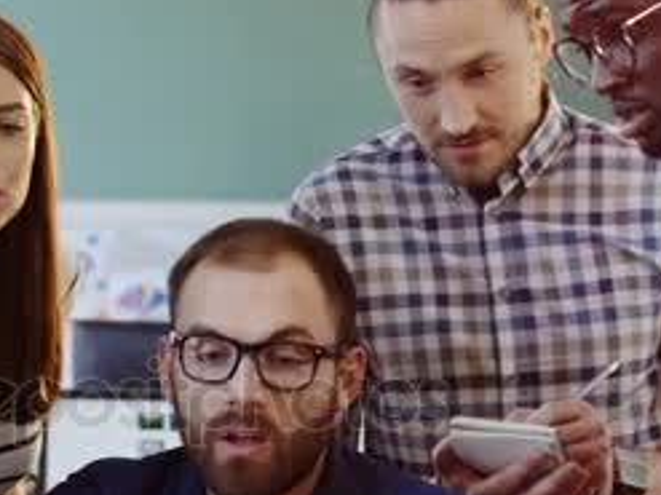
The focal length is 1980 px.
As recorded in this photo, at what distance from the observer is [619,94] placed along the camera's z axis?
4.95ft

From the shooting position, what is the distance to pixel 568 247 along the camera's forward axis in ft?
6.75

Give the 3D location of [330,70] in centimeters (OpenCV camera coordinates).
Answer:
(0, -54, 602)

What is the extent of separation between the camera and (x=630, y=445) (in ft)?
6.57

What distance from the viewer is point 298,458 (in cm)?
178

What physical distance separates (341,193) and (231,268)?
289 mm

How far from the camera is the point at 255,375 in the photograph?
5.82ft

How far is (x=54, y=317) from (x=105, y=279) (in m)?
3.92

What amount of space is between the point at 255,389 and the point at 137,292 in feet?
13.3

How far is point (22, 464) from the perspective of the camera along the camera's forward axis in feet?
6.42

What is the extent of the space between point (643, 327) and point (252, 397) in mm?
461

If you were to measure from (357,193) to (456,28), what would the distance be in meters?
0.25

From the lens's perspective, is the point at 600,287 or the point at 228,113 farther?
the point at 228,113

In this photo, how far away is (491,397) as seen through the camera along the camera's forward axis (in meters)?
2.05

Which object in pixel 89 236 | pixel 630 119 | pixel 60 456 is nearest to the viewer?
pixel 630 119

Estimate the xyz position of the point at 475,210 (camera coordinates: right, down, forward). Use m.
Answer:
(0.15, -0.04, 2.07)

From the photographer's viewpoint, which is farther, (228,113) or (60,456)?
(228,113)

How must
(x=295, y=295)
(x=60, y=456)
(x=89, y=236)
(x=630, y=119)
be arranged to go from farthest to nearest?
(x=89, y=236) > (x=60, y=456) > (x=295, y=295) > (x=630, y=119)

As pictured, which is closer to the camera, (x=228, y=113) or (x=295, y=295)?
(x=295, y=295)

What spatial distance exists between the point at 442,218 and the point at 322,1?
4032 millimetres

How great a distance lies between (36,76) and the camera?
1.90 metres

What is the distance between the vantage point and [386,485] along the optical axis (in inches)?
71.2

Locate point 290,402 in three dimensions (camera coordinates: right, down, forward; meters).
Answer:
(-0.04, 0.14, 1.78)
